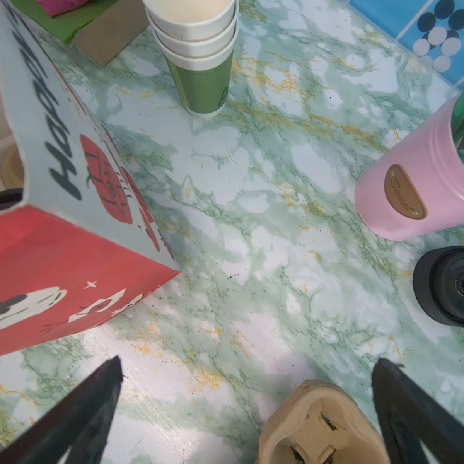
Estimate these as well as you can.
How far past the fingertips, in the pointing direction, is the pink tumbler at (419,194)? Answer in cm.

17.3cm

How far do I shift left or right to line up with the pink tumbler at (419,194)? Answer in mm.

170mm right

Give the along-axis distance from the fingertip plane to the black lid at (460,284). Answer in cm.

18.2cm

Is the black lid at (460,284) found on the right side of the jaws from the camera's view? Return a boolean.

True

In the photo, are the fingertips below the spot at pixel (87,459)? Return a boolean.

False

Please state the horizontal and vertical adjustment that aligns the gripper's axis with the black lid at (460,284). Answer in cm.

25.6cm right, then 10.3cm down

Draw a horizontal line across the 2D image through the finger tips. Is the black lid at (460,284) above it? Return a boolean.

True

